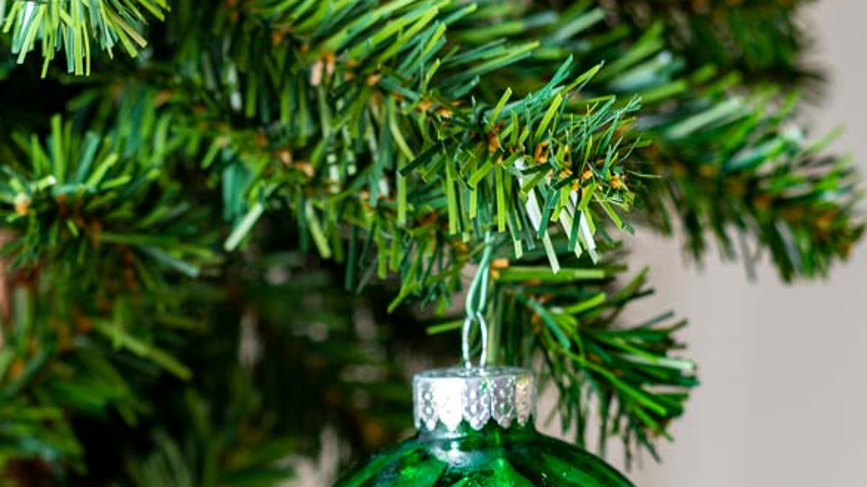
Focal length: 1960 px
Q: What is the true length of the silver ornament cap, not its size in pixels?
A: 0.8 inches
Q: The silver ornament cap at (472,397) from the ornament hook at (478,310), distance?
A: 0.8 inches
